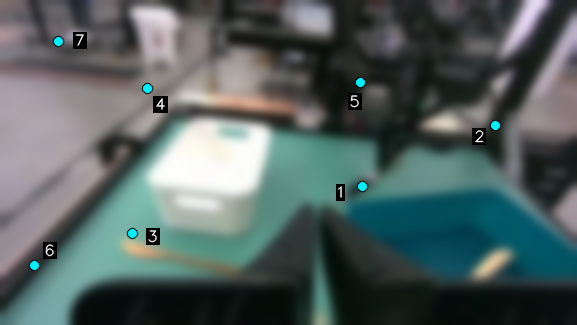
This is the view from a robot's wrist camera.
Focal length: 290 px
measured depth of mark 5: 59.4cm
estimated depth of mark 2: 64.1cm
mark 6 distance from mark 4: 303.1cm
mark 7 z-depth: 356.6cm
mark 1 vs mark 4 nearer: Mark 1
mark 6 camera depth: 32.9cm
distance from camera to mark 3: 39.1cm
